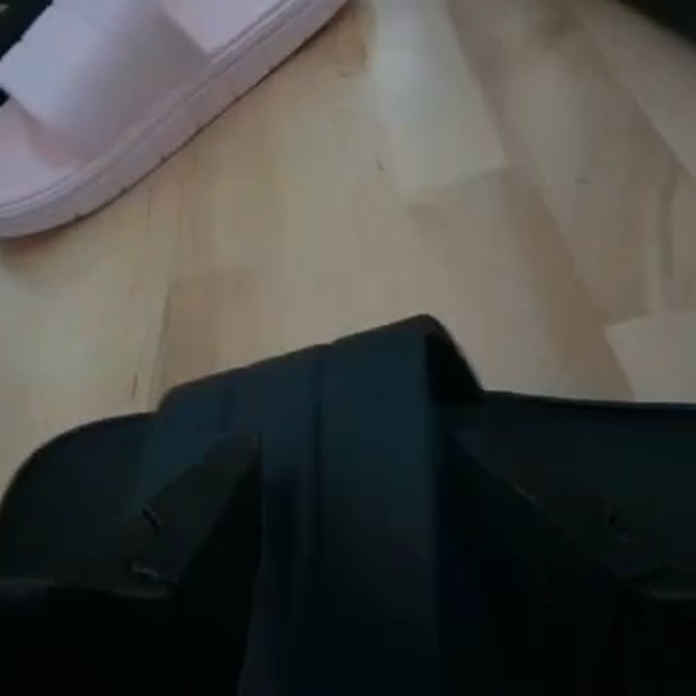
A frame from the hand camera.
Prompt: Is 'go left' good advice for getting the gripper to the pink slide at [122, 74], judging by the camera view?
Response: Yes

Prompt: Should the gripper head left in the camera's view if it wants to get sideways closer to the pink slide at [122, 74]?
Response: Yes

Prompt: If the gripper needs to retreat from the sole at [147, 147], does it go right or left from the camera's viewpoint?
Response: Right

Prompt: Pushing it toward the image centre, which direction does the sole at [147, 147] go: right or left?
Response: Right

